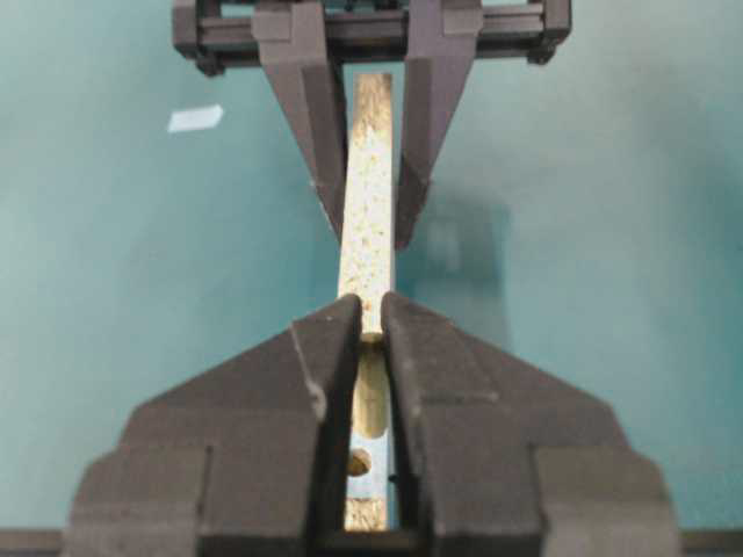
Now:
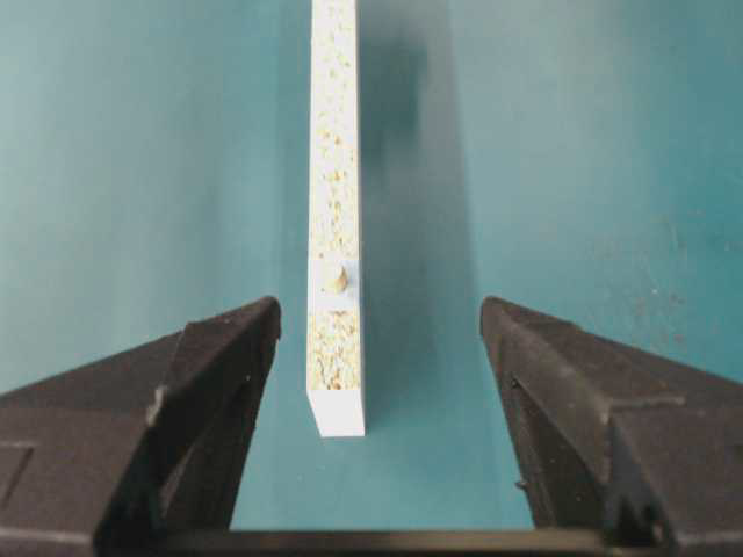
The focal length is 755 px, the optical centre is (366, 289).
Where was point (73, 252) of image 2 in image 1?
[60, 439]
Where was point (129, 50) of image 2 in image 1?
[159, 240]
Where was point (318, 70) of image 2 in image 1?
[349, 237]
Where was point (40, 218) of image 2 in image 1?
[31, 402]
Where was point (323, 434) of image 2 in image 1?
out of view
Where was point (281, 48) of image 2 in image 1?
[316, 240]
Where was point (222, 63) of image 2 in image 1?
[253, 253]
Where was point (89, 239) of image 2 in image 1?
[81, 426]
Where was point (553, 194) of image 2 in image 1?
[619, 389]
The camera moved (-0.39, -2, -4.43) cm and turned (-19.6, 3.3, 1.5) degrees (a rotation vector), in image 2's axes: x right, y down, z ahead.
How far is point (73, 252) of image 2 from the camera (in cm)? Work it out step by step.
In image 1: (60, 439)
Lens distortion: small
Without the rotation = (60, 439) rotated by (19.6, -3.3, -1.5) degrees = (12, 187)
Parallax in y = 187 − 252 = -65 px
Pixels from centre = 187 − 289 = -102 px
Depth = (focal length × move down − pixels from centre × move ahead) / parallax = (755 × (-2) − (-102) × (-4.43)) / (-65) = (-1510 − 451.86) / (-65) = -1961.86 / (-65) = 30.2 cm
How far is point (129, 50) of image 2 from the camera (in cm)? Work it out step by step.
In image 1: (159, 240)
Lens distortion: small
Without the rotation = (159, 240) rotated by (19.6, -3.3, -1.5) degrees = (86, -33)
Parallax in y = -33 − 50 = -83 px
Pixels from centre = -33 − 289 = -322 px
Depth = (focal length × move down − pixels from centre × move ahead) / parallax = (755 × (-2) − (-322) × (-4.43)) / (-83) = (-1510 − 1426.46) / (-83) = -2936.46 / (-83) = 35.4 cm
